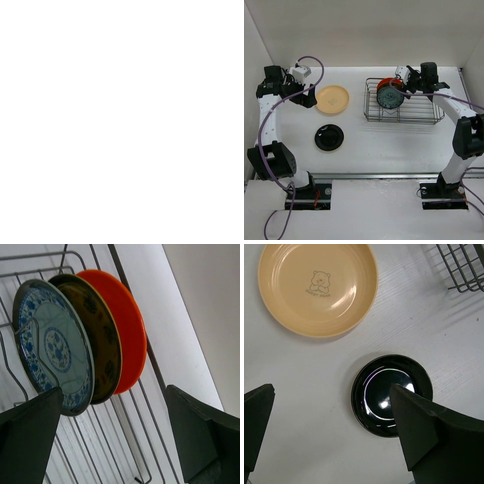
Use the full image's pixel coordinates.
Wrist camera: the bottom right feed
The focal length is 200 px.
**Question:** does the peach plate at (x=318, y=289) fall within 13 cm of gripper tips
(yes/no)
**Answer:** no

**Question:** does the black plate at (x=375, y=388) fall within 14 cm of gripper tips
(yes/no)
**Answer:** no

